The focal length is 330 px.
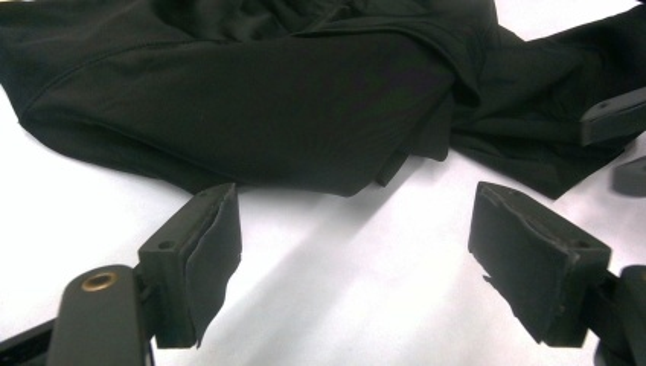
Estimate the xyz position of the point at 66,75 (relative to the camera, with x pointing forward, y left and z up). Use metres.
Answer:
(0.162, 0.127, 0.053)

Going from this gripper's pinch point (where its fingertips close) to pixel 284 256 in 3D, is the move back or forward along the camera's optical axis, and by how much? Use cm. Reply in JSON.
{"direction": "forward", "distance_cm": 3.3}

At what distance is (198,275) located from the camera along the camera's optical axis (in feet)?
0.237

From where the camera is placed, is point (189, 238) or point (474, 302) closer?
point (189, 238)

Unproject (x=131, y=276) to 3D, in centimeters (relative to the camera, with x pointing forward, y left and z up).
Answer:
(6.4, 3.7, -1.8)

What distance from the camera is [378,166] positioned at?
15.3 centimetres

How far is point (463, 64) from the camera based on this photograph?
0.178 metres

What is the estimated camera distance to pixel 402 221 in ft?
0.539

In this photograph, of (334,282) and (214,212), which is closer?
(214,212)

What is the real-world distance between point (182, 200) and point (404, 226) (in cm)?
10.8

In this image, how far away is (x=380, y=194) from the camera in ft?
0.566

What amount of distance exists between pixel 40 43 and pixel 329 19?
0.177 metres

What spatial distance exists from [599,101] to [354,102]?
15.7 centimetres

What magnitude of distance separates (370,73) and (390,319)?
0.118m

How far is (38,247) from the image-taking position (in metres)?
0.137

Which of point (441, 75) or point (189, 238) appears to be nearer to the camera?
point (189, 238)

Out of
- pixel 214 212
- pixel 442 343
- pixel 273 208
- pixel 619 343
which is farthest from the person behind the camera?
pixel 273 208

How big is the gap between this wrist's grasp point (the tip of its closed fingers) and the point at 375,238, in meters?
0.050

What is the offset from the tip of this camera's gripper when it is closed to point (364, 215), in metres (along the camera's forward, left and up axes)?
(0.051, -0.011, -0.009)

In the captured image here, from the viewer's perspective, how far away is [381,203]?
169 mm

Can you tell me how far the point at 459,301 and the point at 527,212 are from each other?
3.09 inches

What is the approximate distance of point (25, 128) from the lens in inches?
6.42

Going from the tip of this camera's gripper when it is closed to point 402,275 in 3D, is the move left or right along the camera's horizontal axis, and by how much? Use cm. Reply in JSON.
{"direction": "right", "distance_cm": 2.6}

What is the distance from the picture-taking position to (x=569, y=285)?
6.7cm

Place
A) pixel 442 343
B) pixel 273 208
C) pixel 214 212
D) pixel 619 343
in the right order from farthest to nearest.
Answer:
pixel 273 208 → pixel 442 343 → pixel 214 212 → pixel 619 343

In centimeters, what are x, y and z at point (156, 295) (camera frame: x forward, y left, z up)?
(6.6, 3.4, -2.2)

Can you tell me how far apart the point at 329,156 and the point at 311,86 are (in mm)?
40
